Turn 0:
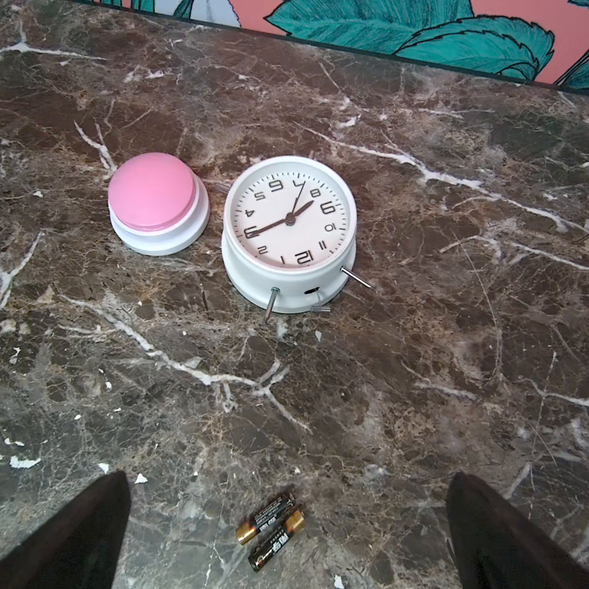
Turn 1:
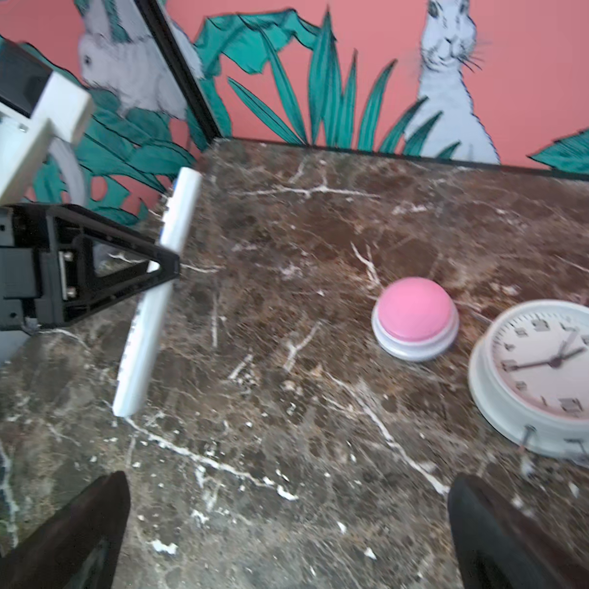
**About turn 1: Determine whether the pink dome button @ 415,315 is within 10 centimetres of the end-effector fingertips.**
no

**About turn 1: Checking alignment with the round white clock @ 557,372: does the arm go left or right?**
right

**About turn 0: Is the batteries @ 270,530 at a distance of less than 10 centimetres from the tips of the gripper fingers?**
no

